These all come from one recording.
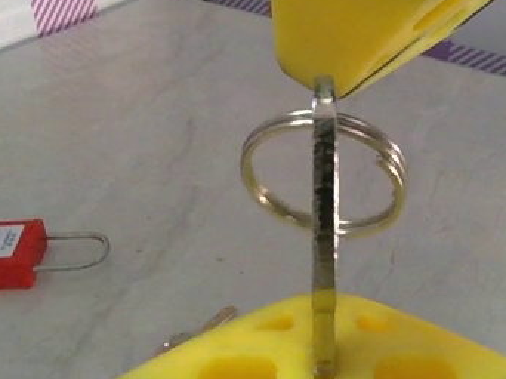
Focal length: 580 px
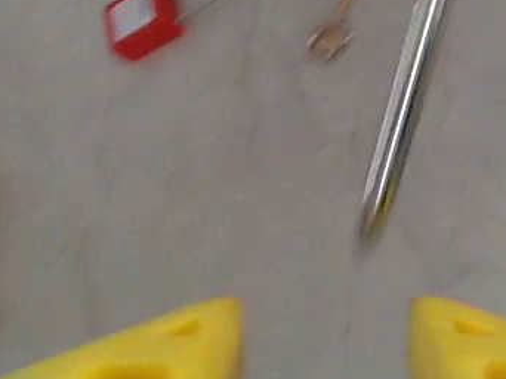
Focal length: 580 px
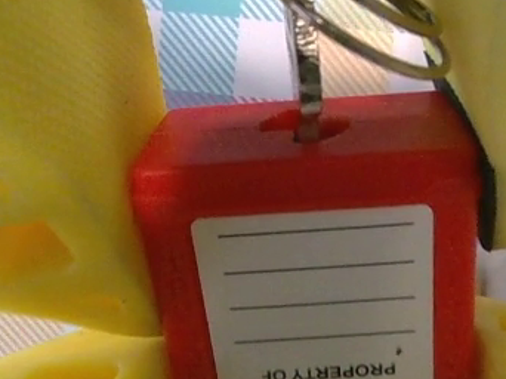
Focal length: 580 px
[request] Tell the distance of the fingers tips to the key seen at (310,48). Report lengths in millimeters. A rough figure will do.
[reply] 48
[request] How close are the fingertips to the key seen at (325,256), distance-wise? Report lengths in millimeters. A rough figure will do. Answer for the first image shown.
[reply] 28
